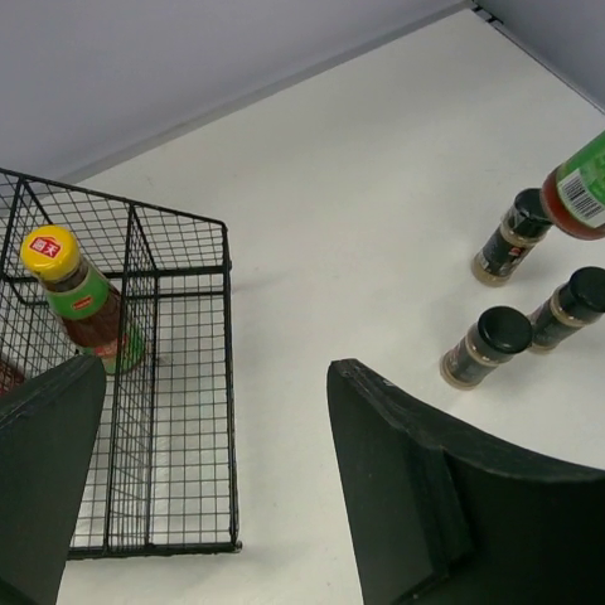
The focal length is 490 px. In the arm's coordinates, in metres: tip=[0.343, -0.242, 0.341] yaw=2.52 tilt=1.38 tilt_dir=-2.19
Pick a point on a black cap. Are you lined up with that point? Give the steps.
Black cap: pixel (504, 328)
Going straight down, the gripper lands at: (233, 481)
Error right in the picture ≈ 0.208 m
Error up in the picture ≈ 0.112 m
Picture right, in the arm's axes = (cos(yaw), sin(yaw)) = (cos(2.52), sin(2.52)) = (-0.813, 0.582)
Picture up, in the arm's axes = (-sin(yaw), cos(yaw)) = (-0.582, -0.813)
Move = error right × picture right + error up × picture up = 0.208 × (-0.813, 0.582) + 0.112 × (-0.582, -0.813) = (-0.234, 0.030) m
Target = tip + move = (0.343, -0.242) + (-0.234, 0.030) = (0.109, -0.212) m
Distance to move = √((-0.234)² + 0.030²) = 0.236 m
Lined up (within 0.02 m)? 0.236 ≥ 0.02, so no
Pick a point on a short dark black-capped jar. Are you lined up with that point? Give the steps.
Short dark black-capped jar: pixel (523, 227)
Going straight down, the gripper lands at: (233, 481)
Error right in the picture ≈ 0.250 m
Error up in the picture ≈ 0.209 m
Picture right, in the arm's axes = (cos(yaw), sin(yaw)) = (cos(2.52), sin(2.52)) = (-0.813, 0.582)
Picture up, in the arm's axes = (-sin(yaw), cos(yaw)) = (-0.582, -0.813)
Move = error right × picture right + error up × picture up = 0.250 × (-0.813, 0.582) + 0.209 × (-0.582, -0.813) = (-0.325, -0.024) m
Target = tip + move = (0.343, -0.242) + (-0.325, -0.024) = (0.018, -0.266) m
Distance to move = √((-0.325)² + (-0.024)²) = 0.326 m
Lined up (within 0.02 m)? 0.326 ≥ 0.02, so no
